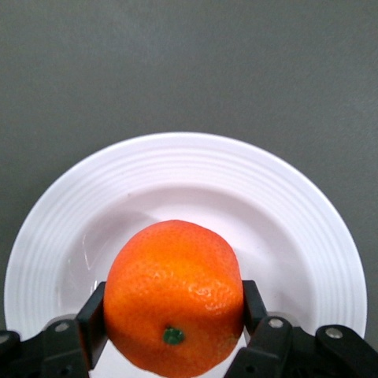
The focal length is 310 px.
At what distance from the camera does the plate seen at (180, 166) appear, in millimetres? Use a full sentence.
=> The camera is separated from the plate seen at (180, 166) by 180 mm.
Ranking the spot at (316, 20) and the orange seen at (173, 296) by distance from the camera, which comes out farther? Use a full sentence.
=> Out of the spot at (316, 20) and the orange seen at (173, 296), the one further from the camera is the spot at (316, 20).
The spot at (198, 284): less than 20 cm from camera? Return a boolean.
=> True
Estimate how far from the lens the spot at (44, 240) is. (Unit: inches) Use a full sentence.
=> Along the camera's viewing axis, the spot at (44, 240) is 7.3 in out.
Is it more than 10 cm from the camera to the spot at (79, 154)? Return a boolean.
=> True
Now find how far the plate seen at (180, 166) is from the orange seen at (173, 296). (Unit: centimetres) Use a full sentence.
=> Taking depth into account, the orange seen at (173, 296) and the plate seen at (180, 166) are 8.3 cm apart.
